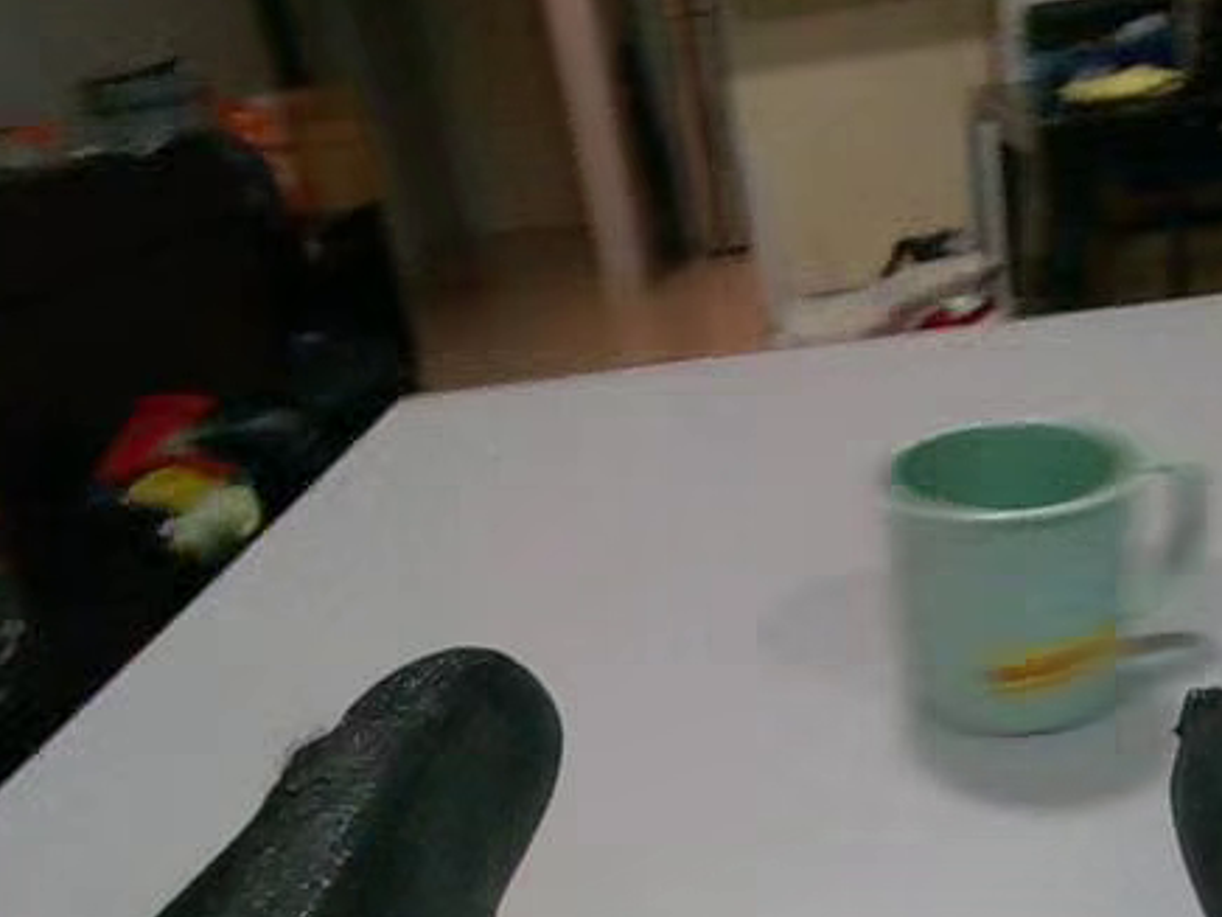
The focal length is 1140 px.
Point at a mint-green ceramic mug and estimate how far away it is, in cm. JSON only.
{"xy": [1021, 584], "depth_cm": 32.6}
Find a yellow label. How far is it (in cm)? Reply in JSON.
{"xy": [1046, 668], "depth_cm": 34.4}
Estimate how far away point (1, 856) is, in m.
0.382
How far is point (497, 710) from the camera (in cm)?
9.1
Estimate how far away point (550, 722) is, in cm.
10.5
